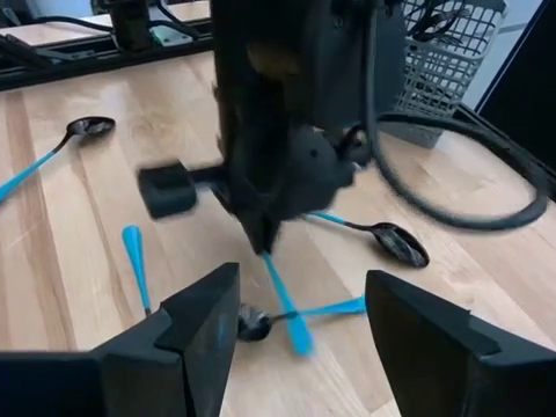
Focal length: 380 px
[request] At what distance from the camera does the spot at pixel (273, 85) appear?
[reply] About 23.5 centimeters.
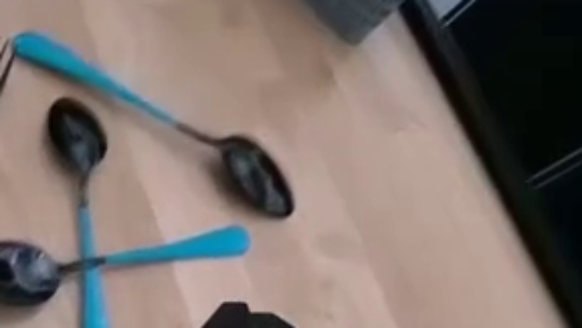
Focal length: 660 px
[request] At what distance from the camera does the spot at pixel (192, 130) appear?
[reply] About 40.5 centimeters.
